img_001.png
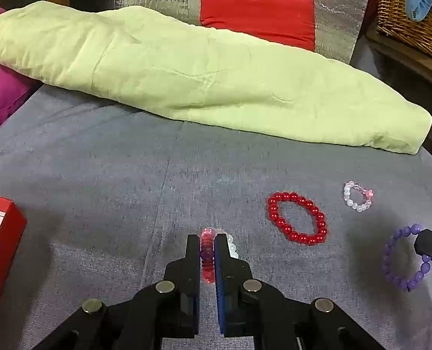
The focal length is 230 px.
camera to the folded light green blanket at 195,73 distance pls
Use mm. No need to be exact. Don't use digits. Two hundred eighty-one millimetres
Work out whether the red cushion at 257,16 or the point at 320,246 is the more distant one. The red cushion at 257,16
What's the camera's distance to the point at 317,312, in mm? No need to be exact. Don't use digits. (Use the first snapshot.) Sixty-two millimetres
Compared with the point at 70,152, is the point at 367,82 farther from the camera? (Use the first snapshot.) Yep
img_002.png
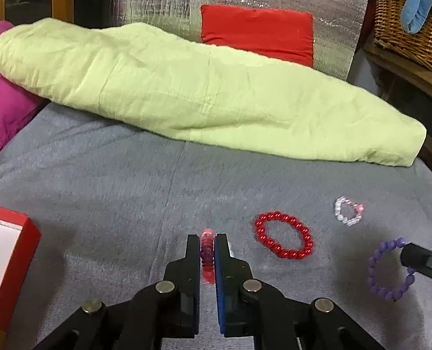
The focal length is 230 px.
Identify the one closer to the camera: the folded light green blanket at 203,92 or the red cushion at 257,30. The folded light green blanket
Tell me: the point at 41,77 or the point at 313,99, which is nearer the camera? The point at 41,77
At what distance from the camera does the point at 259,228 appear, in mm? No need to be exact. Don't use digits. Two hundred thirty-three millimetres
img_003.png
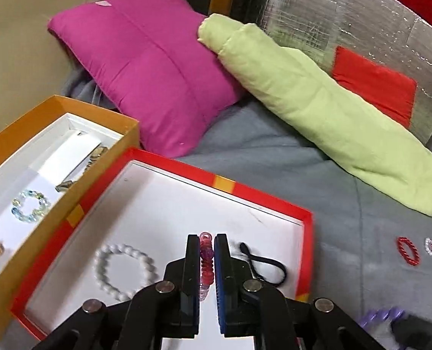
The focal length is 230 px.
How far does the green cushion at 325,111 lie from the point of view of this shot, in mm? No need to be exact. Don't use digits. Three hundred ninety-five millimetres
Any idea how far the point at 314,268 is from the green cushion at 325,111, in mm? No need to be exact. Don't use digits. Two hundred eighty-six millimetres
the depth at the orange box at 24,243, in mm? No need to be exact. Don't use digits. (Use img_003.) One hundred fifty-six millimetres
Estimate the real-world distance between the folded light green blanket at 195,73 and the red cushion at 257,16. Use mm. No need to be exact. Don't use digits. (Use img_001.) Five hundred fifty-three millimetres
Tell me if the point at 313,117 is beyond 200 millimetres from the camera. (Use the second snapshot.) Yep
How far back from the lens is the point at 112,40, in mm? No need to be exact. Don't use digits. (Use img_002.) Three hundred sixty-one millimetres
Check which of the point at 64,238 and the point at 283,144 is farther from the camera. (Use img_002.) The point at 283,144
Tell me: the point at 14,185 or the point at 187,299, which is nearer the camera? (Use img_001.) The point at 187,299
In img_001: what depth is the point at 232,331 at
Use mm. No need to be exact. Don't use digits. Sixty-four millimetres
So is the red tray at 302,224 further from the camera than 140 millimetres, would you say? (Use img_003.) Yep
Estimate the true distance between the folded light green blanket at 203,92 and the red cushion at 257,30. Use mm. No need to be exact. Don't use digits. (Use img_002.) Five hundred forty-six millimetres
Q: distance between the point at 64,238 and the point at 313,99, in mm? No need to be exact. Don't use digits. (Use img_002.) Four hundred twenty-nine millimetres
